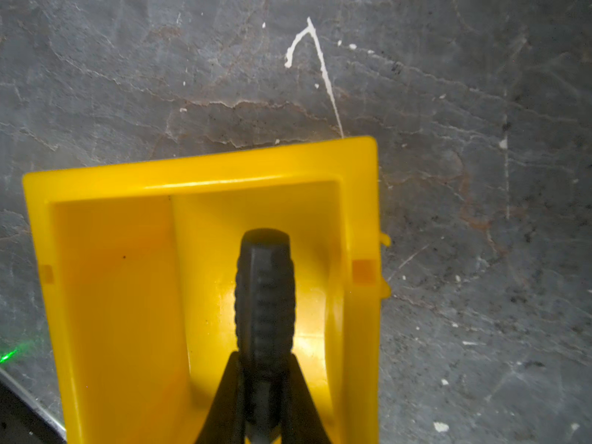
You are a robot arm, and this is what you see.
In this picture, how far from the camera is pixel (260, 97)?
=> Approx. 0.145m
Say the depth of pixel (14, 129).
=> Approx. 0.163m
Which sits in front relative to the camera, pixel (304, 156) or pixel (185, 347)?
=> Pixel (304, 156)
Depth estimate for pixel (427, 220), please.
=> Approx. 0.146m
How far away from the viewer does pixel (536, 420) sit?
=> Approx. 0.156m
Where along the depth axis is pixel (463, 289), counting from the camera?
=> Approx. 0.150m
